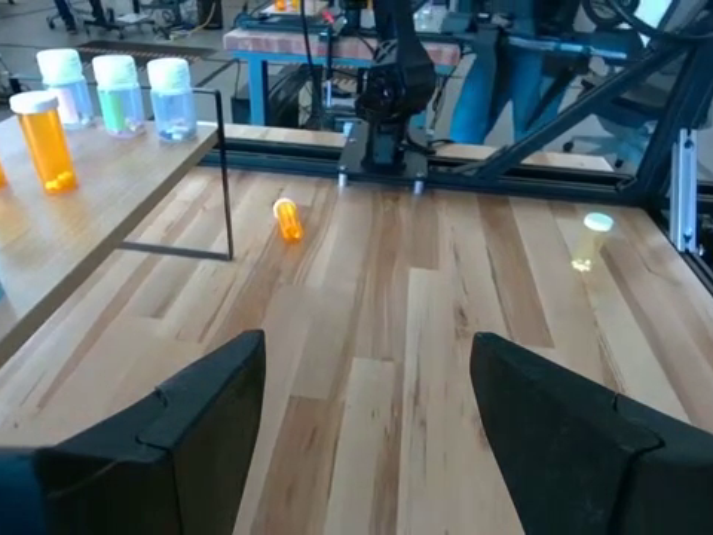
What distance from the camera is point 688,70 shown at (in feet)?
1.914

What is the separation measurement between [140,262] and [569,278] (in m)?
0.468

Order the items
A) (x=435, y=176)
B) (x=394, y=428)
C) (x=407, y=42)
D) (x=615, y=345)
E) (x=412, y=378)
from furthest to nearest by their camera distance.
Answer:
(x=435, y=176)
(x=407, y=42)
(x=615, y=345)
(x=412, y=378)
(x=394, y=428)

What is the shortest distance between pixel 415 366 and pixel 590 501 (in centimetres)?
34.9

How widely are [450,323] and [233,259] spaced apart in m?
0.243

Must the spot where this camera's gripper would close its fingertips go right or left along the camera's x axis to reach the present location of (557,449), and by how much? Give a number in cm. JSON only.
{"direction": "right", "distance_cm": 2.6}

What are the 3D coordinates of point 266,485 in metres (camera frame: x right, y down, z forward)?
(-0.060, 0.145, 0.316)

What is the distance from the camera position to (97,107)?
1.441ft

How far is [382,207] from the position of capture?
0.647 meters

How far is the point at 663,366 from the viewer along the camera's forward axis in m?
0.432

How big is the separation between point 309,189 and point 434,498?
46.0 centimetres

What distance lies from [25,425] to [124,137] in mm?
243

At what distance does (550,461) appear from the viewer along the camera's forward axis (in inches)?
3.09

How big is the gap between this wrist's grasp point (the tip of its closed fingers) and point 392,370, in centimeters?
30.6

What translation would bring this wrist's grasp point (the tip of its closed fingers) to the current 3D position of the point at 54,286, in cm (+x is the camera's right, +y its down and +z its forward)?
(-16.4, -1.0, 13.4)

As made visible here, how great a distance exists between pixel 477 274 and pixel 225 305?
0.270 metres

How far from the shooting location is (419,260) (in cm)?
54.7

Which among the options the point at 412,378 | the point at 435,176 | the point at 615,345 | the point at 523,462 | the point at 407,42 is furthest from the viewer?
the point at 435,176

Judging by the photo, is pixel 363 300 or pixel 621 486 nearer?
pixel 621 486

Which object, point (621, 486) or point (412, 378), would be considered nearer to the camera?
point (621, 486)

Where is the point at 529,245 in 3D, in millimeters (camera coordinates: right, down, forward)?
(206, -26, 585)

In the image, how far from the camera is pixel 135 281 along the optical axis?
48.5 centimetres

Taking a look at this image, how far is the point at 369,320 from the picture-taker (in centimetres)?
45.8

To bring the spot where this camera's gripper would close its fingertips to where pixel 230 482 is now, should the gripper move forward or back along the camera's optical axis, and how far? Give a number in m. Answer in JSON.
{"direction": "back", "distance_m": 0.032}

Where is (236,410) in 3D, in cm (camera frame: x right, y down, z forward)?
(-2.0, 2.4, 8.0)

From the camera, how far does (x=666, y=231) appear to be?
0.633 meters

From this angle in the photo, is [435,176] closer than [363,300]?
No
